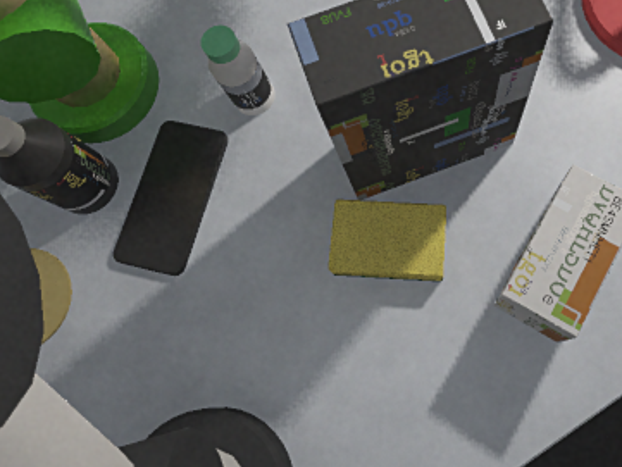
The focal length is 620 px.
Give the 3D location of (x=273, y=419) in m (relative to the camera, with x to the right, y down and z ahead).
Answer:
(-0.030, 0.158, 0.557)

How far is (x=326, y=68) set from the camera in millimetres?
381

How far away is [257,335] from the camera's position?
0.576 meters

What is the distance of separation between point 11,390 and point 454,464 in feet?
1.248

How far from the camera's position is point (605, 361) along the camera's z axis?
0.511m

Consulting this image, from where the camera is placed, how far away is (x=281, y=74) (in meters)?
0.630

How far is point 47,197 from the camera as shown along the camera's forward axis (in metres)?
0.578

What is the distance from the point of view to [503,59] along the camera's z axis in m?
0.391

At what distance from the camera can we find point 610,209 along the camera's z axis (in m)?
0.461

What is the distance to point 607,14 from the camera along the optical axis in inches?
21.97

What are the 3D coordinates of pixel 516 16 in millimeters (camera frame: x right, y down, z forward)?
(128, -136, 364)
